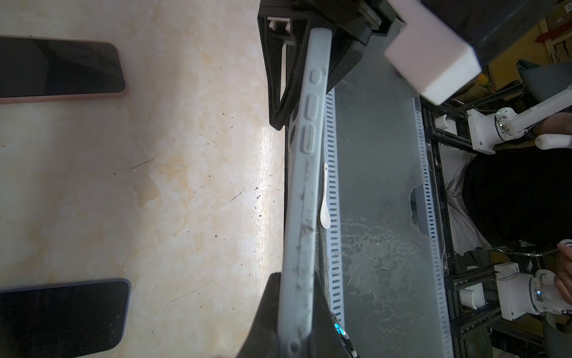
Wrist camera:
Depth to point (281,191), please. Measure in centimetres. Just the number.
37.9

As seen in the photo, which lies farther from the camera: the phone case located at (304,186) or point (130,343)?
point (130,343)

I'm wondering how far the phone case located at (304,186) is from point (310,240). Measure in centimetres. Just the number.
1.8

